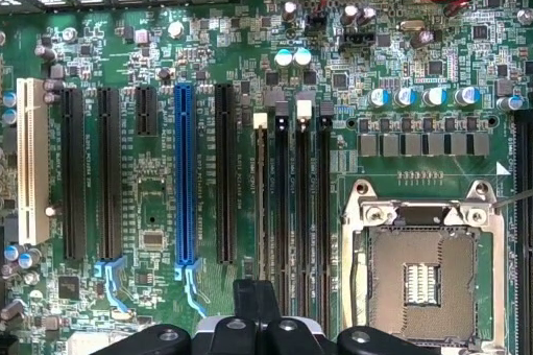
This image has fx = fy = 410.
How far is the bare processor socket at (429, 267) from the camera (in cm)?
19.4
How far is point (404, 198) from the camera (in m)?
0.20
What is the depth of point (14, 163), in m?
0.23
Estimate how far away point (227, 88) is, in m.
0.20
